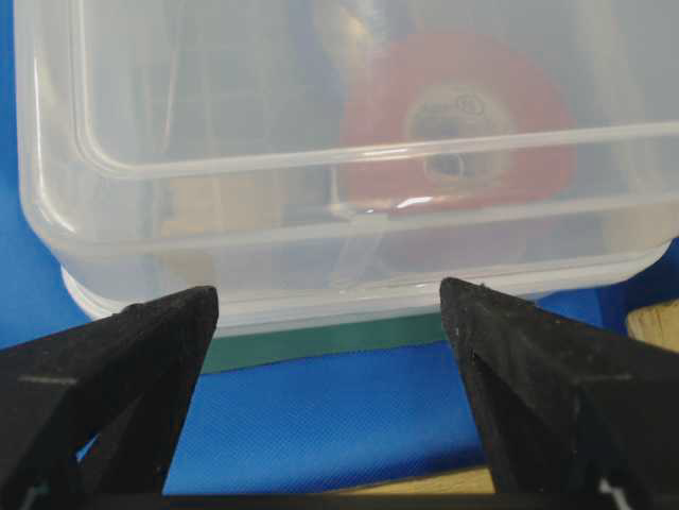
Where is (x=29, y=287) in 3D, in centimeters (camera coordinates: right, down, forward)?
(-12.5, 0.9, 28.2)

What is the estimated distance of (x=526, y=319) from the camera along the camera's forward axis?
0.12 metres

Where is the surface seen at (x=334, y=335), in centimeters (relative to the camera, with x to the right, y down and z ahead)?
(0.0, 2.9, 28.5)

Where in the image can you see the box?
[350,160]

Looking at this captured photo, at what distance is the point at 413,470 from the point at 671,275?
0.473 ft

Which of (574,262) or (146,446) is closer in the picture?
(146,446)

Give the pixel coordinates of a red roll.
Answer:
(455, 126)

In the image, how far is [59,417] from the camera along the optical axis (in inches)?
3.30

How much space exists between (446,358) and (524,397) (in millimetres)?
180

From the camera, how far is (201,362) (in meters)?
0.14

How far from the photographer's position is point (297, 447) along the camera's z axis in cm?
27.1

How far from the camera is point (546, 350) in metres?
0.10

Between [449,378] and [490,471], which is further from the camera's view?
[449,378]

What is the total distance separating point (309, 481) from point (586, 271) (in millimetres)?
130

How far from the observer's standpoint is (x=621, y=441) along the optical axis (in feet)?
0.26

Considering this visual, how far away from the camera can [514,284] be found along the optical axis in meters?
0.23

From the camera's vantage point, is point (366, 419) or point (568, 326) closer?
point (568, 326)

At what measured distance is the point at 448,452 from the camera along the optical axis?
27.4 cm

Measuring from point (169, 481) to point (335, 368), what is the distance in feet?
0.26
